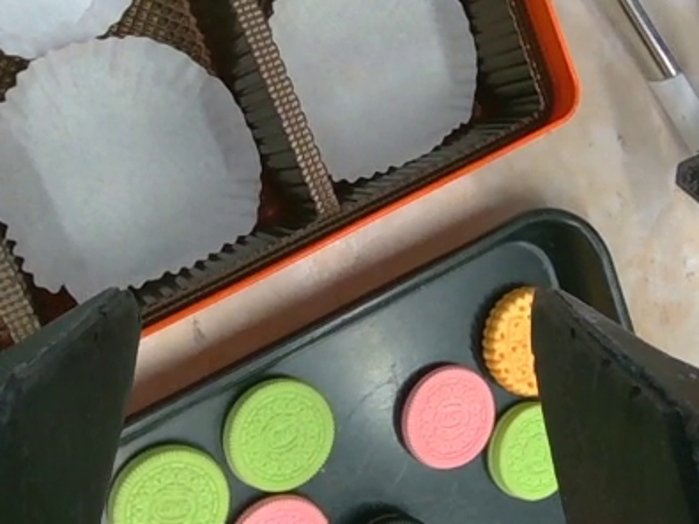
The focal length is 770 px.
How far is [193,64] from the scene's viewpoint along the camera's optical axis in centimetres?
26.9

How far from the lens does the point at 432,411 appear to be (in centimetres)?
33.5

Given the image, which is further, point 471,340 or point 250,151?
point 471,340

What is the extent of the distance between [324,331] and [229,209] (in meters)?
0.06

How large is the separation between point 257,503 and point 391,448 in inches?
2.47

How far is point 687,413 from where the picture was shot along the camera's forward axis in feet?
0.29

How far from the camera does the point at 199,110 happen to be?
27.3 cm

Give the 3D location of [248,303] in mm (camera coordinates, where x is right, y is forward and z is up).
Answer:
(-40, 304, -16)

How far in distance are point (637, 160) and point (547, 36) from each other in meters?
0.12

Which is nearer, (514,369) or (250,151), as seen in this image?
(250,151)

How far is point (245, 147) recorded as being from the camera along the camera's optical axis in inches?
11.00

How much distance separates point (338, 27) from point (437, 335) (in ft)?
0.45

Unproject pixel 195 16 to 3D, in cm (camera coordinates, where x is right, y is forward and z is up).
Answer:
(-5.6, 27.3, 9.0)

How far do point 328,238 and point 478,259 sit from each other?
0.364 feet

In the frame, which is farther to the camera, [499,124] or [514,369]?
[514,369]

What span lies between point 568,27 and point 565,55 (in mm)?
82

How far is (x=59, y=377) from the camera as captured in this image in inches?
4.27

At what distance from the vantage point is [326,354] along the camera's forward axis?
0.32 m

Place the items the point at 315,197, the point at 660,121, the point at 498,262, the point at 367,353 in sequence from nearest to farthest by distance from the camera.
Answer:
1. the point at 315,197
2. the point at 367,353
3. the point at 498,262
4. the point at 660,121

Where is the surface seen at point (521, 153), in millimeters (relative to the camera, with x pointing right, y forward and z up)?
(78, 350, 50)

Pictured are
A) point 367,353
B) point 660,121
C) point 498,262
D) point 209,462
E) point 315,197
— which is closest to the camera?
point 315,197

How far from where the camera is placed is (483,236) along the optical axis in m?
0.32

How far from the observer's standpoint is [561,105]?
292 millimetres
